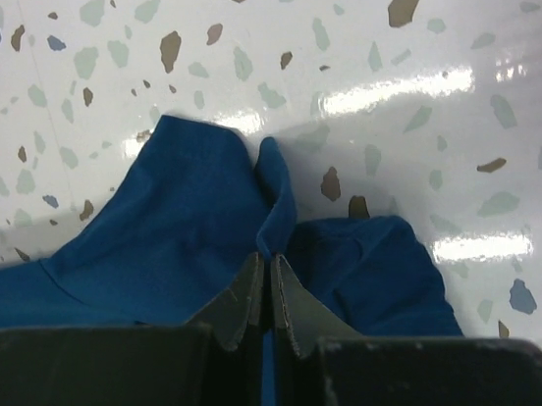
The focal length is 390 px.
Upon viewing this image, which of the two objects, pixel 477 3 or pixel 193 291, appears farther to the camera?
pixel 193 291

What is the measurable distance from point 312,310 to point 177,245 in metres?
0.20

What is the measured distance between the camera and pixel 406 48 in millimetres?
208

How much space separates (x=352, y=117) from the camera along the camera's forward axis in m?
0.22

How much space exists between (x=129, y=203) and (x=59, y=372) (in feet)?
0.83

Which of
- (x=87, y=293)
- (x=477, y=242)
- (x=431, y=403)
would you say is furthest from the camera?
(x=87, y=293)

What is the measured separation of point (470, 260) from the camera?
0.721 feet

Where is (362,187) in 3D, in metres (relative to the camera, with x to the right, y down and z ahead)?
(0.054, -0.009, 0.230)

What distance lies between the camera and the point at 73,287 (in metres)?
0.30

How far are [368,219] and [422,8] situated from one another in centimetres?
11.6

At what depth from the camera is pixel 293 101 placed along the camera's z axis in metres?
0.23

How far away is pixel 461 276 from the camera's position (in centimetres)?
22.3

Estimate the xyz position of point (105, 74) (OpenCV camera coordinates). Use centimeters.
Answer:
(-11.4, -8.9, 26.7)

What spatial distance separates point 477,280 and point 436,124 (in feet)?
0.31

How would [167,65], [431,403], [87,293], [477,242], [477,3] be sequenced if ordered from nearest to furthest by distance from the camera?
1. [431,403]
2. [477,3]
3. [477,242]
4. [167,65]
5. [87,293]

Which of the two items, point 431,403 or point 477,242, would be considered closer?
point 431,403

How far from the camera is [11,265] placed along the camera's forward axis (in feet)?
1.10

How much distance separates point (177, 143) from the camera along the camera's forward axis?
25.8cm

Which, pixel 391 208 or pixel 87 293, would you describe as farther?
pixel 87 293

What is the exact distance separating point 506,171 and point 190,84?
7.53 inches

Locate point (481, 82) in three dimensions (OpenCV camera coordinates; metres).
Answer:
(0.109, -0.062, 0.200)

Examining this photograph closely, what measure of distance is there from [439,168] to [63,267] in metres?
0.28

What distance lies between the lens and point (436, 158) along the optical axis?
0.703ft
